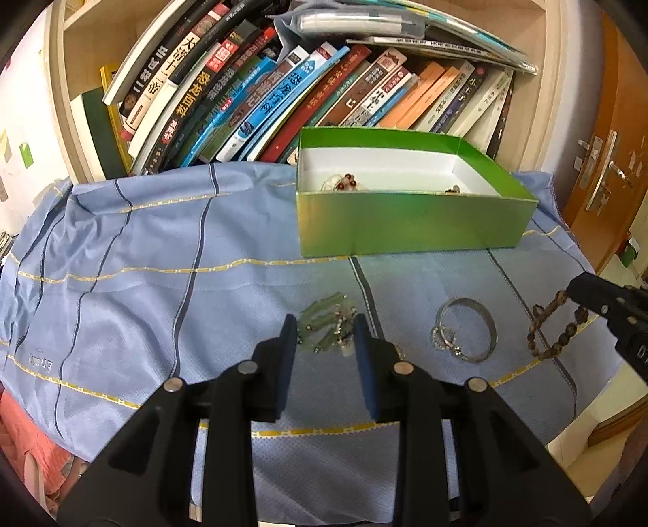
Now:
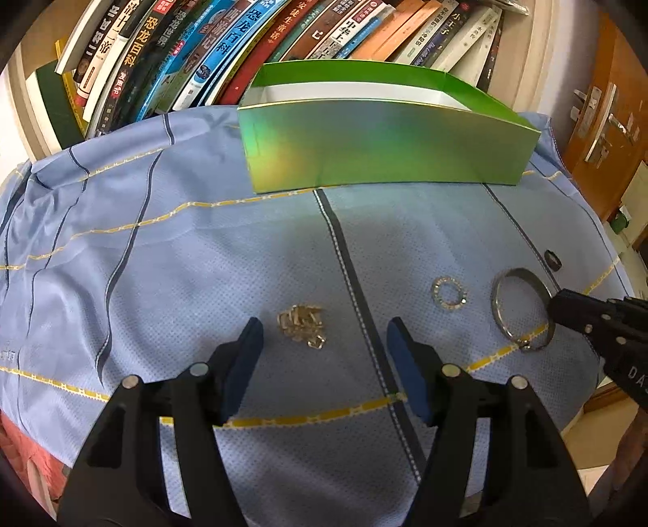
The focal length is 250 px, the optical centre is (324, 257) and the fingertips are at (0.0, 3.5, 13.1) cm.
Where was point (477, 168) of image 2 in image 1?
[482, 236]
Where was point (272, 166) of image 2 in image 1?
[317, 237]
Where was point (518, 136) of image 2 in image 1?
[517, 208]
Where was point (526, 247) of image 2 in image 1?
[517, 304]
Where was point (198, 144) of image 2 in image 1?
[245, 200]
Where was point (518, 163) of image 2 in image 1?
[518, 228]
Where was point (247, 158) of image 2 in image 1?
[299, 229]
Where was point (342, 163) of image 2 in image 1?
[373, 239]
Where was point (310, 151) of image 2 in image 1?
[350, 228]
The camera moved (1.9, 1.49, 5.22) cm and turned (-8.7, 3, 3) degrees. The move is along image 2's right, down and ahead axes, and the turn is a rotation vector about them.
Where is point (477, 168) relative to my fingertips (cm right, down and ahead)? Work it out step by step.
In image 1: (482, 236)
Lens distortion: too large to triangulate
Depth by eye ≈ 18.8 cm
Right of the camera ≈ 14.2 cm
Down from the camera ≈ -8.3 cm
Offset = (right, down, depth) − fingertips = (14.2, -8.3, 18.8) − (0.0, 3.5, 13.1) = (14.2, -11.8, 5.7) cm
Would the fingertips close on that exact spot? no
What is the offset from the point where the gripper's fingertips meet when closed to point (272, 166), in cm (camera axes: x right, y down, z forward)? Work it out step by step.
In image 1: (317, 237)
Lens distortion: too large to triangulate
Depth by eye ≈ 16.9 cm
Right of the camera ≈ -3.8 cm
Down from the camera ≈ -6.6 cm
Offset = (right, down, depth) − fingertips = (-3.8, -6.6, 16.9) − (0.0, 3.5, 13.1) = (-3.8, -10.1, 3.8) cm
Would the fingertips close on that exact spot? no
